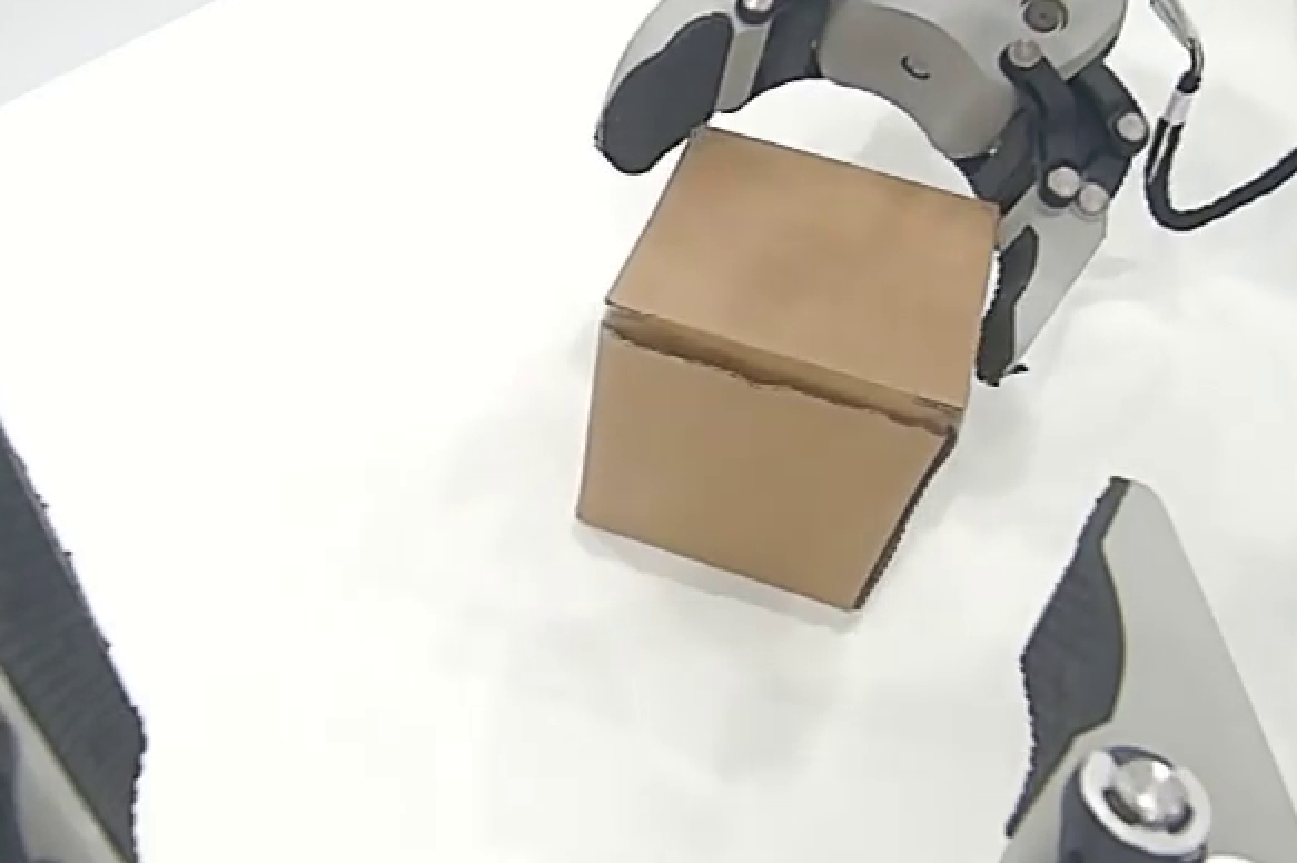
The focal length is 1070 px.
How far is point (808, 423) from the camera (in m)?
0.24
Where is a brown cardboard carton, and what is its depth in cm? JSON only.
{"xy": [790, 321], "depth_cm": 23.9}
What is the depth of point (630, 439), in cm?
27.0
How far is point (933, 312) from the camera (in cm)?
24.4
